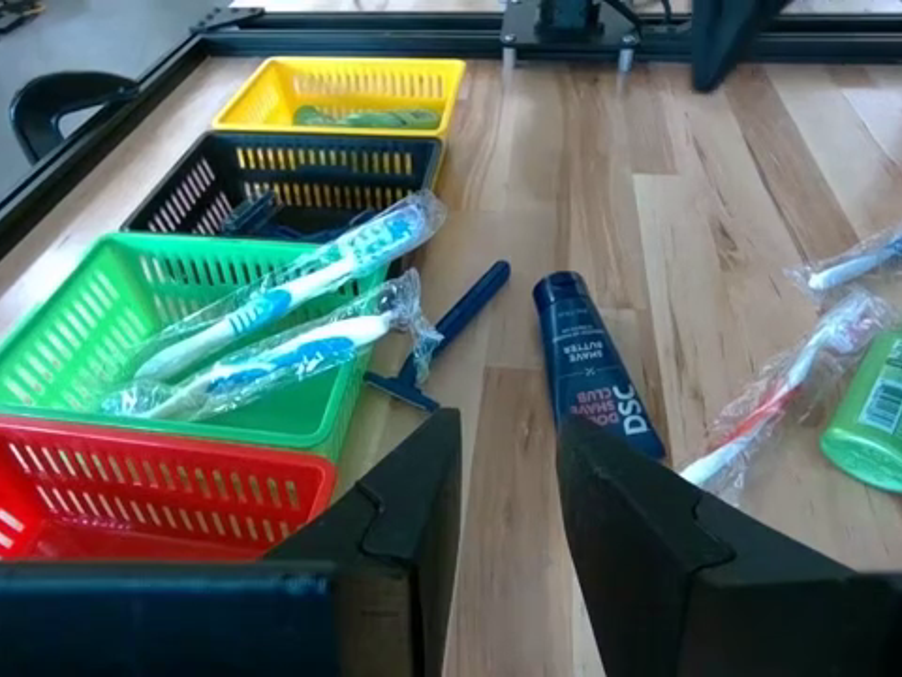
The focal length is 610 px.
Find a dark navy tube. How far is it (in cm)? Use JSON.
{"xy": [596, 363], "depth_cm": 28.4}
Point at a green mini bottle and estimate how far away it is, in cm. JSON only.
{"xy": [897, 388], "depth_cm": 25.6}
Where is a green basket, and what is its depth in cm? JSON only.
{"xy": [134, 328], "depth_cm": 31.7}
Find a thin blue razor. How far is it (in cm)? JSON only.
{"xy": [448, 326], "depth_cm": 32.0}
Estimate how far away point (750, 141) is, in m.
0.460
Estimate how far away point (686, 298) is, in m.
0.340
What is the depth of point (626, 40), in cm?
54.7
